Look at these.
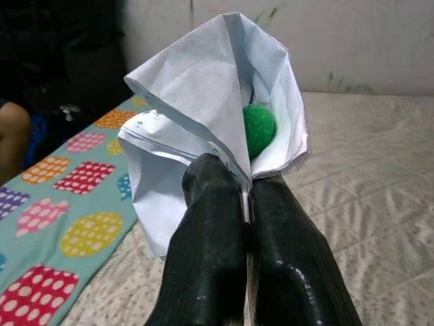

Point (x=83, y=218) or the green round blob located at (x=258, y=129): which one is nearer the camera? green round blob located at (x=258, y=129)
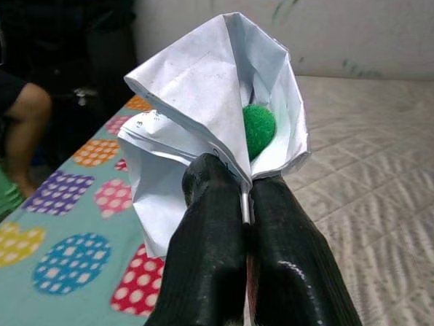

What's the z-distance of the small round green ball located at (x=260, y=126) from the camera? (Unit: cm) 10.3
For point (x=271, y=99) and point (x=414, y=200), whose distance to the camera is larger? point (x=414, y=200)
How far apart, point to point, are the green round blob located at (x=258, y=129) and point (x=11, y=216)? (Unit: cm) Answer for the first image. 80.9
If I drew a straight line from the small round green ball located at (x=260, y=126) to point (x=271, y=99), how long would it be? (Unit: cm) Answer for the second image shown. 1.6
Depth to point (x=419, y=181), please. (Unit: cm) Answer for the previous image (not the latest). 69.4
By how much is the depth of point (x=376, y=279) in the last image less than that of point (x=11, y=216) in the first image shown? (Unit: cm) 22.1
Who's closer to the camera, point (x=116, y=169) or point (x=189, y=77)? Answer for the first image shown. point (x=189, y=77)
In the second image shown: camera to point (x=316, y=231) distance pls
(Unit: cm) 6.8
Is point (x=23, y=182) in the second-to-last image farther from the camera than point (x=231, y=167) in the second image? Yes.
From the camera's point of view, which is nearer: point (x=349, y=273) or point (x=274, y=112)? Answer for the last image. point (x=274, y=112)
